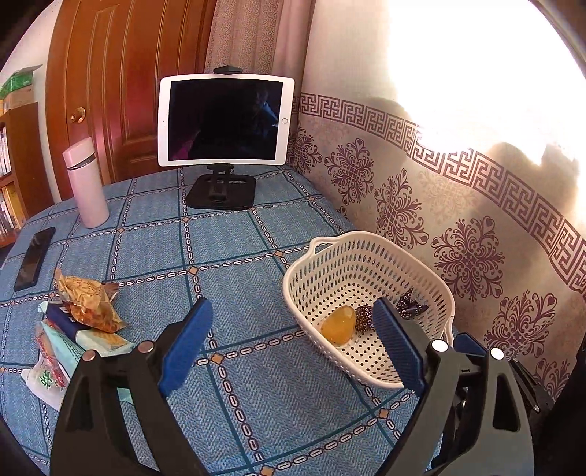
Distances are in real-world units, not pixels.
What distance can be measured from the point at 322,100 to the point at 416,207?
0.29 m

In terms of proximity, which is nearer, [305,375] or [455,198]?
[305,375]

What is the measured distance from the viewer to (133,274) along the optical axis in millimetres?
256

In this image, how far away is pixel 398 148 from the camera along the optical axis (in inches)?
12.17

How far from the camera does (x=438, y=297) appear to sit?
219 mm

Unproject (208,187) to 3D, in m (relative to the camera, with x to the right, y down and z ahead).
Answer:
(-0.174, -0.112, 0.446)

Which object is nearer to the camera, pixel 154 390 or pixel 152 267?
pixel 154 390

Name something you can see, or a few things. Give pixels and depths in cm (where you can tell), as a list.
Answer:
- yellow wrapped sweet (338, 325): 21.5 cm
- black stand (219, 194): 40.5 cm
- dark purple twist-wrapped sweet (366, 318): 23.6 cm
- white perforated basket (329, 240): 25.5 cm
- black phone (35, 258)
- patterned curtain (457, 219): 25.0 cm

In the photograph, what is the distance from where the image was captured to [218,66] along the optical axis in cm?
49.8

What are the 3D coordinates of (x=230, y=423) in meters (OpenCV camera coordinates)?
(-0.054, 0.165, 0.148)

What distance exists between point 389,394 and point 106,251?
43.6 cm

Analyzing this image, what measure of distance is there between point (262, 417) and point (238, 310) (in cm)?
12.5

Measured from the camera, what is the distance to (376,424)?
0.15 m

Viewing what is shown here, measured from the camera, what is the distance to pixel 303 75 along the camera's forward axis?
39.7 cm

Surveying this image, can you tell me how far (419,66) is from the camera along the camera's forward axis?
0.689 ft

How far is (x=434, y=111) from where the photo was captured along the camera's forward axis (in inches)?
7.89

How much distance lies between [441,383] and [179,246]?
0.34 meters

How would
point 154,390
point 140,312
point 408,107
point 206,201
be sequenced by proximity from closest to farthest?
point 154,390 < point 140,312 < point 408,107 < point 206,201
